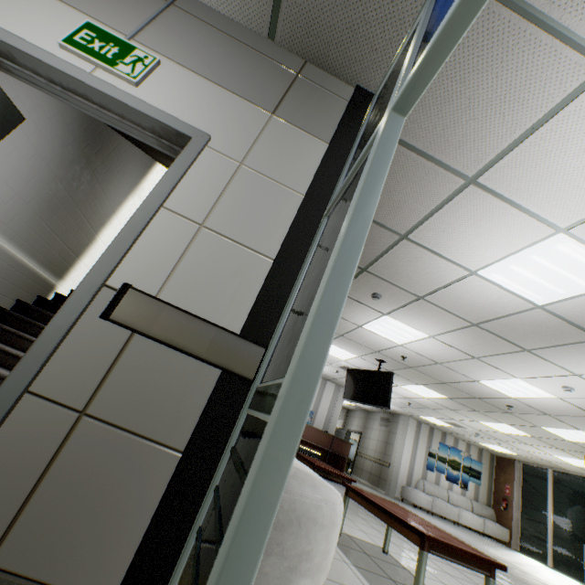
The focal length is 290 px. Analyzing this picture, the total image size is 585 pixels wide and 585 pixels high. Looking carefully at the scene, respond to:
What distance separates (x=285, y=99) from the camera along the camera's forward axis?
2061 millimetres

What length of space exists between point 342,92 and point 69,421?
263cm

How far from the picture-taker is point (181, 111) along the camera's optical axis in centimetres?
179

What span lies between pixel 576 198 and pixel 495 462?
52.3ft

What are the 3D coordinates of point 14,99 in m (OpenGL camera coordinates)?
(-2.70, 1.87, -2.83)

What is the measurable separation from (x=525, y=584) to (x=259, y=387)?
7651mm

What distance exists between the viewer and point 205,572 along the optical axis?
75 cm

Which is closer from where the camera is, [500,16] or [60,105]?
[500,16]

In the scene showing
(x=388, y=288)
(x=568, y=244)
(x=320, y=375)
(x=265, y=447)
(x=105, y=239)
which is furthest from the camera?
(x=105, y=239)

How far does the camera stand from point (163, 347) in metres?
1.33

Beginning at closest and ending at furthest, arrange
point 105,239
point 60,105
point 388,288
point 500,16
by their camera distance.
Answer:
point 500,16 → point 60,105 → point 388,288 → point 105,239

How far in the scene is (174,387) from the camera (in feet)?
4.24

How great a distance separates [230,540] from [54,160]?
460 cm

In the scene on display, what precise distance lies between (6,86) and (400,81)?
143 inches

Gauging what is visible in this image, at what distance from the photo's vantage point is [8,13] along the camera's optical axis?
5.60 feet

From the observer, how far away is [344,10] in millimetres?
1913

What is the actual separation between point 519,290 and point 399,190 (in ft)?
6.78

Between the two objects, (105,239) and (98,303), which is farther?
(105,239)

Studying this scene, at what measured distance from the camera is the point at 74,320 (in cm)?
125

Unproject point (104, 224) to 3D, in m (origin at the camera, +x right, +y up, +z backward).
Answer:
(-3.27, 1.19, -5.10)

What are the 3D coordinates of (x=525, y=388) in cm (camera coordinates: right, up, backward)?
(478, -196, -601)

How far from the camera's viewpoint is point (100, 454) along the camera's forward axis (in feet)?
3.77

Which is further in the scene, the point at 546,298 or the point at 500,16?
the point at 546,298
